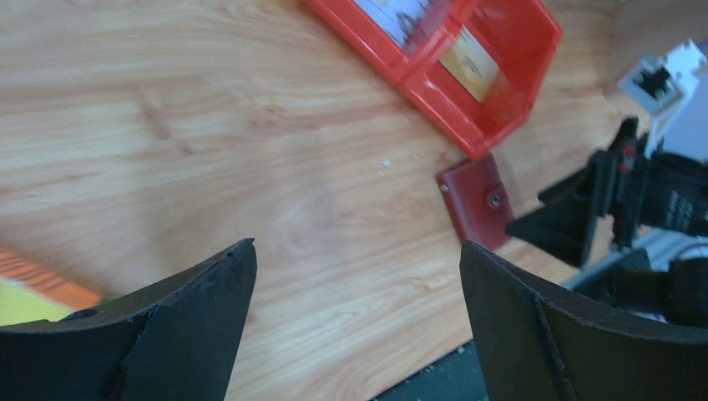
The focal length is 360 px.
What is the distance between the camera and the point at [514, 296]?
96 mm
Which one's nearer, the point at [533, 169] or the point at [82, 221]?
the point at [82, 221]
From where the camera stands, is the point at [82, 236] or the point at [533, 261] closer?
the point at [82, 236]
